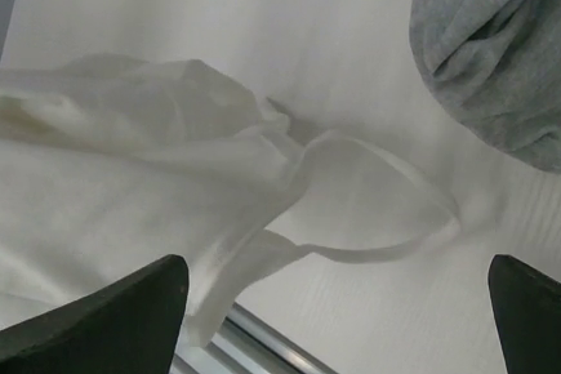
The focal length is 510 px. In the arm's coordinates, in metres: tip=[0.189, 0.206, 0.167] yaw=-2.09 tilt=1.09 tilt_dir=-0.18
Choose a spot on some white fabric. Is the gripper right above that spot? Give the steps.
White fabric: at (90, 169)
Where the gripper would land: (491, 260)
Offset right in the picture ≈ -0.082 m
Offset up in the picture ≈ 0.031 m
Picture right, in the arm's axes = (cos(yaw), sin(yaw)) = (cos(-2.09), sin(-2.09)) = (-0.496, -0.868)
Picture up, in the arm's axes = (-sin(yaw), cos(yaw)) = (0.868, -0.496)
Move = offset right · picture right + offset up · picture up = -0.082 · (-0.496, -0.868) + 0.031 · (0.868, -0.496) = (0.068, 0.056) m
New position = tip + move = (0.189, 0.206) + (0.068, 0.056) = (0.257, 0.262) m
Distance to move = √(0.068² + 0.056²) = 0.088 m
Lined up (within 0.02 m)? 0.088 ≥ 0.02, so no
